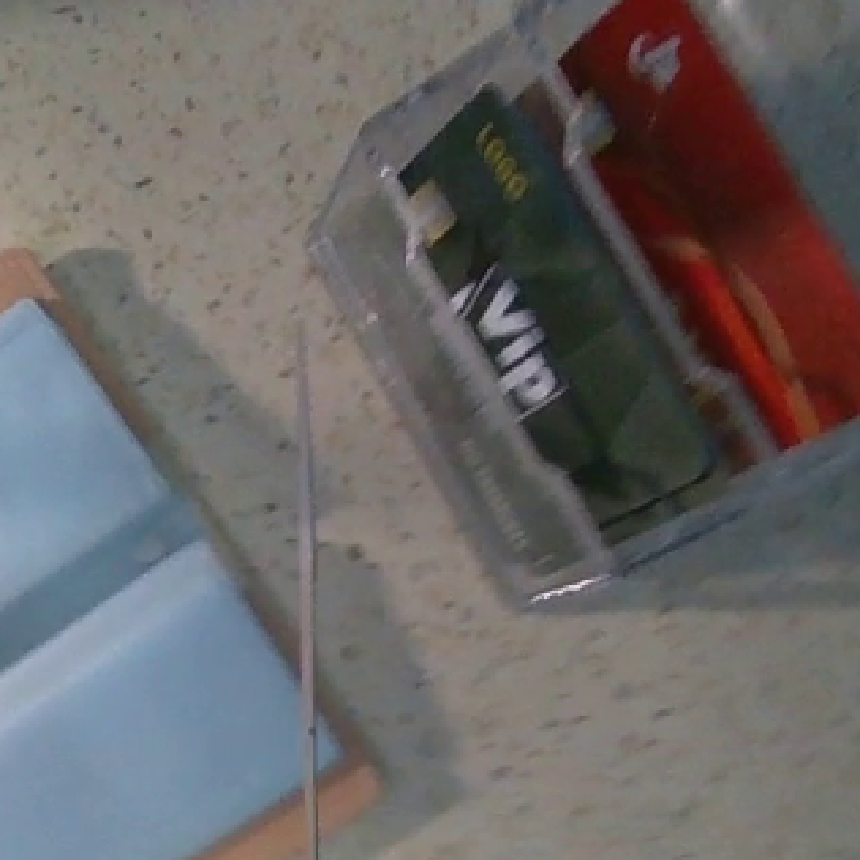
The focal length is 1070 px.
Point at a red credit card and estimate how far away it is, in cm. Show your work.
Pixel: (687, 118)
Edge pixels: (612, 10), (847, 421)
Size in the image = sqrt((847 - 612)^2 + (421 - 10)^2) = 473 px
True size ≈ 8.8 cm
Distance = focal length * true size / size in the image = 1070 * 8.8 / 473 = 19.9 cm
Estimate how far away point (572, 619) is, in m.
0.250
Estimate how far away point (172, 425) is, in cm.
26.1
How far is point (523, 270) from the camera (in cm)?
21.4
